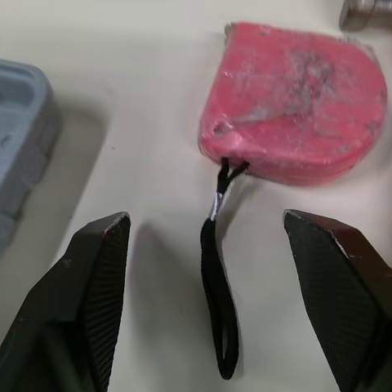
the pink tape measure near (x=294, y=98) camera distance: 5 inches
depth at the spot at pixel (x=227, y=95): 5 inches
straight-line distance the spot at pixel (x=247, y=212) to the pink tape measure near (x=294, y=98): 2 inches
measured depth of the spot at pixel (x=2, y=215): 4 inches
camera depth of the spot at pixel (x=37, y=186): 5 inches
